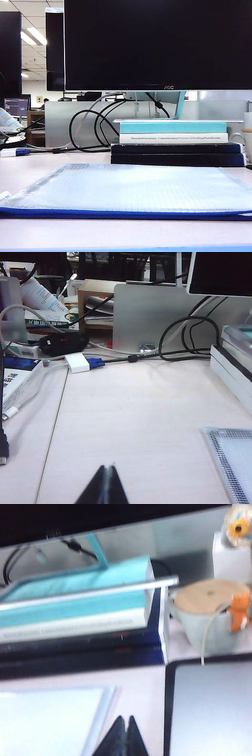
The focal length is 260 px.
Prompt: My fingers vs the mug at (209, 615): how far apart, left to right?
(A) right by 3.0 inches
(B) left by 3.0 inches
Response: A

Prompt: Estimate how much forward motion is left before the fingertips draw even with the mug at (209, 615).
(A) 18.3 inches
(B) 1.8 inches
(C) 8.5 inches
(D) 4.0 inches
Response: C

